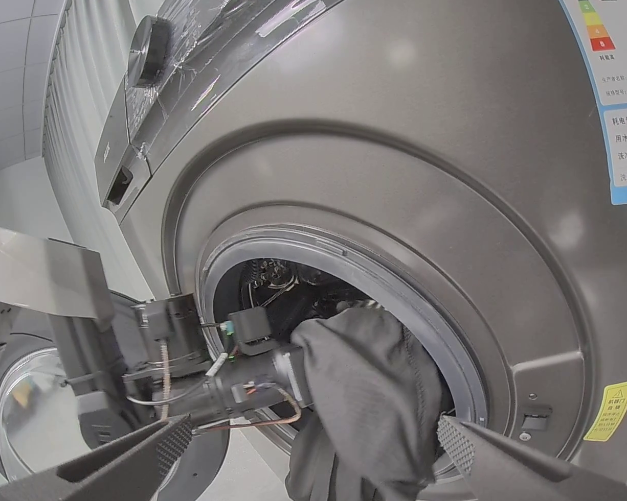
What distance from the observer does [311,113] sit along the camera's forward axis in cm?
13.1

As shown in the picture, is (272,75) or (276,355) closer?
(272,75)

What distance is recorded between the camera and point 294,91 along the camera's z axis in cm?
12.9

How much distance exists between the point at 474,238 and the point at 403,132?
0.06 m

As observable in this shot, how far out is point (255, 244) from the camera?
200 millimetres

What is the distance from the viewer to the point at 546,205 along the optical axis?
0.289ft

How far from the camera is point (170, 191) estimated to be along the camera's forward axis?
23.4 cm

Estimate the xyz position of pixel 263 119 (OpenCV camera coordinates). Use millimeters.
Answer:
(-29, -77, 147)

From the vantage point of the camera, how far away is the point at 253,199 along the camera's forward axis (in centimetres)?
19.3

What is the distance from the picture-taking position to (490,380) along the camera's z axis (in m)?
0.14

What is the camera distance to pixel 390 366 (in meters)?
0.18

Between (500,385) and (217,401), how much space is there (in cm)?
22.0

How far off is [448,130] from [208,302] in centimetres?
28.0

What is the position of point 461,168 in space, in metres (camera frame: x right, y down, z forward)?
(0.063, -0.036, 0.105)

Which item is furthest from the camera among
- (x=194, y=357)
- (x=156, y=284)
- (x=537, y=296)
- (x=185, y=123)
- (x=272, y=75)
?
(x=156, y=284)

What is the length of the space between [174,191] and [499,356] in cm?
28.5

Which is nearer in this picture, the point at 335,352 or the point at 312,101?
the point at 312,101

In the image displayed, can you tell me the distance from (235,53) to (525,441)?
31.6 cm

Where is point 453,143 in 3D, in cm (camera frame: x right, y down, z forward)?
(5.8, -4.6, 10.2)

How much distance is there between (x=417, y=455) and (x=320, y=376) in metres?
0.09

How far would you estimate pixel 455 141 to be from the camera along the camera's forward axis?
0.10 m

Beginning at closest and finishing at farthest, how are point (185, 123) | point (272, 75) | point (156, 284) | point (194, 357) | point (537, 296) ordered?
point (537, 296) → point (272, 75) → point (185, 123) → point (194, 357) → point (156, 284)

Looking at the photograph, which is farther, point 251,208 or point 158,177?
point 158,177
